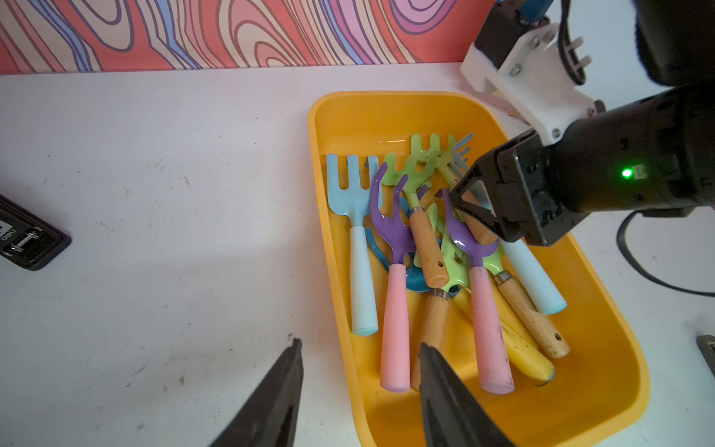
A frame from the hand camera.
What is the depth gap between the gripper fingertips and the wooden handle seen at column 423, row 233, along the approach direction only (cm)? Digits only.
17.2
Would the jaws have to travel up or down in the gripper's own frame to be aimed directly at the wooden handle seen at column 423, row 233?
down
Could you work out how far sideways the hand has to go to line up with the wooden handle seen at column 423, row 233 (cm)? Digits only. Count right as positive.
7.0
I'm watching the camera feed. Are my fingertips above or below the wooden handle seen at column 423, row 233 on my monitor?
below
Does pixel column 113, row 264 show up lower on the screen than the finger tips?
no
